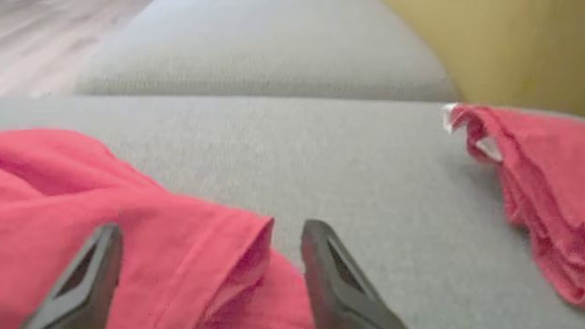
1. quick q: the spot at pixel [458, 48] under 200cm from the cam?
Yes
2. What's the distance from my viewpoint to the spot at pixel [1, 312]? A rough figure will do.
The spot at pixel [1, 312] appears at a camera distance of 13cm.
3. What's nearer the camera in this picture, the spot at pixel [122, 79] or the spot at pixel [460, 138]?
Of the two, the spot at pixel [122, 79] and the spot at pixel [460, 138], the one nearest the camera is the spot at pixel [460, 138].
4. Work out how far the spot at pixel [575, 88] is from the camera's viewpoint. A rough figure will do.
The distance between the lens and the spot at pixel [575, 88] is 57cm.
